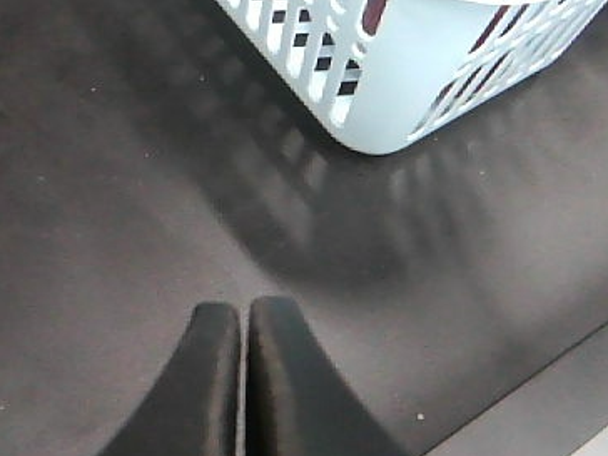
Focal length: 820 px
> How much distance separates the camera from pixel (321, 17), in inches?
13.2 inches.
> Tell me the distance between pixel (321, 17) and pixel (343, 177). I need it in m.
0.084 meters.
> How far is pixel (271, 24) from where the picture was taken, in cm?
38.3 centimeters.
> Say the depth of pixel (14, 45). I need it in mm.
391 millimeters.
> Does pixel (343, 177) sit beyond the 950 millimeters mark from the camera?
No.
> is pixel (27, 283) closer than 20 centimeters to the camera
No.
